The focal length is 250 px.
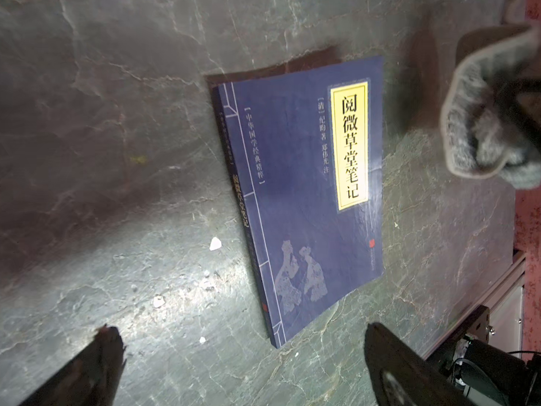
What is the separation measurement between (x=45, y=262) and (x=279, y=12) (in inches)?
8.31

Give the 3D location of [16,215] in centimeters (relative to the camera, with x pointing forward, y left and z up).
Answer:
(10.5, 12.3, -0.6)

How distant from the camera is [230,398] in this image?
0.187 m

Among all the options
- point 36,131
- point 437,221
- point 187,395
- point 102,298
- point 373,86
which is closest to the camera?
point 36,131

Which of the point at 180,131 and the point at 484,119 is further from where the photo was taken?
the point at 484,119

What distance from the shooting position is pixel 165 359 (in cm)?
15.5

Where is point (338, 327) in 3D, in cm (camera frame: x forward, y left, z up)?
(25.4, -6.5, -11.4)

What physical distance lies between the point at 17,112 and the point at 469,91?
0.311m

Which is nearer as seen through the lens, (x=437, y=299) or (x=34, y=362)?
(x=34, y=362)

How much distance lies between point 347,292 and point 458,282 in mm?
276

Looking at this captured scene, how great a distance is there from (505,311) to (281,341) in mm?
577

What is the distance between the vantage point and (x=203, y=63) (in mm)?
151

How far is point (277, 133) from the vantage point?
176mm

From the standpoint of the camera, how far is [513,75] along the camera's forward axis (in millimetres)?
211

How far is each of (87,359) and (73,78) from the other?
121mm

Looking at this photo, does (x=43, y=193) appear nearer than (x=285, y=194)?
Yes

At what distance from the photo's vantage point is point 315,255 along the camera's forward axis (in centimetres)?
21.1

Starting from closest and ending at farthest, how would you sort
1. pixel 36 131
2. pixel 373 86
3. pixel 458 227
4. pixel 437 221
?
pixel 36 131, pixel 373 86, pixel 437 221, pixel 458 227

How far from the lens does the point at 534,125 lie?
20.2cm

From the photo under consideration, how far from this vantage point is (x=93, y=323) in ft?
0.425

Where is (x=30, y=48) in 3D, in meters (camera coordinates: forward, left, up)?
(0.102, 0.113, 0.068)

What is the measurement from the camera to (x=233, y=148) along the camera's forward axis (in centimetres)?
15.7

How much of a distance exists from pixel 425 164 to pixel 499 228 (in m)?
0.288
